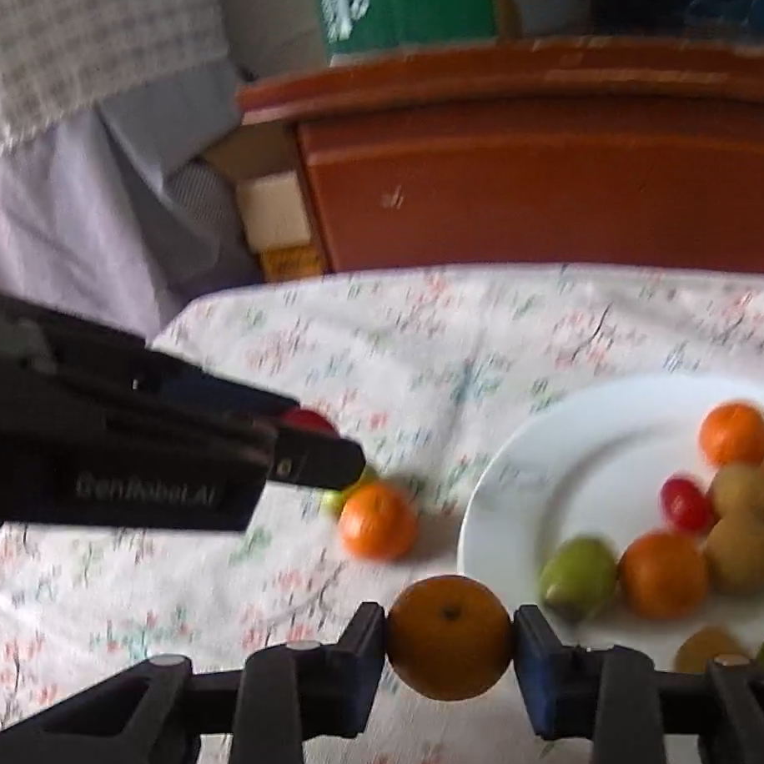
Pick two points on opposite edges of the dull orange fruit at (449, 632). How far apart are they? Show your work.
True size ≈ 2.8 cm
Opposite edges: (449, 575), (449, 701)
Size in pixels = 701 - 575 = 126 px
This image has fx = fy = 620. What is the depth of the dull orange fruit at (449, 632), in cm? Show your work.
Distance from the camera = focal length × true size / size in pixels = 620 × 2.8 / 126 = 13.8 cm
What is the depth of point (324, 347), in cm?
39.2
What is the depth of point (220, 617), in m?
0.250
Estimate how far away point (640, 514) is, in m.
0.249
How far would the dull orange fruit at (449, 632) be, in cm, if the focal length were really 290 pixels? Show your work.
Distance from the camera = focal length × true size / size in pixels = 290 × 2.8 / 126 = 6.4 cm
